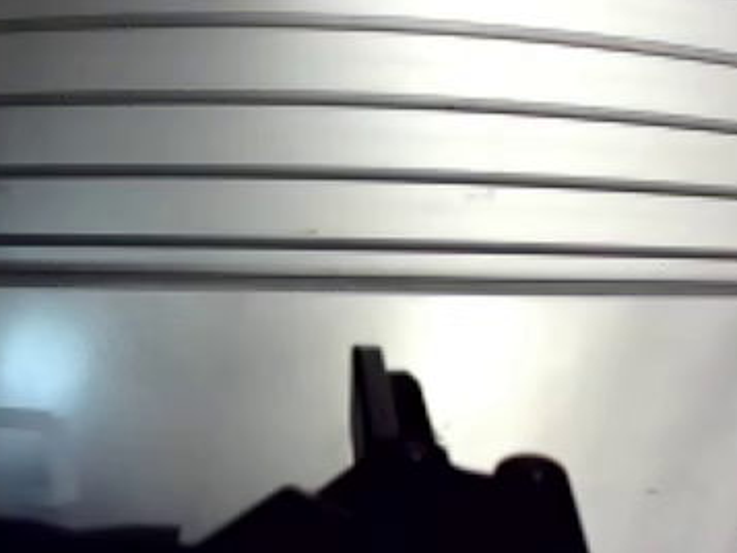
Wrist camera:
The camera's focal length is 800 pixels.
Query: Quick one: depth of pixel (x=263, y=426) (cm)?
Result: Pixel (x=263, y=426) sits about 58.2 centimetres away.
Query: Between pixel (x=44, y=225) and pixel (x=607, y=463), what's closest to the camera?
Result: Closer: pixel (x=44, y=225)
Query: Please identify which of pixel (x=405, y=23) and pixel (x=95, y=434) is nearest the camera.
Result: I'd say pixel (x=405, y=23).
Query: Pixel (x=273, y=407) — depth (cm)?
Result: I'd say 57.7 centimetres.
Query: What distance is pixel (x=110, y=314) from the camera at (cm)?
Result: The camera is 53.0 centimetres from pixel (x=110, y=314).
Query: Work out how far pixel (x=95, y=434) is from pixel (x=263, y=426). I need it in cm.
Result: ~12.9 centimetres
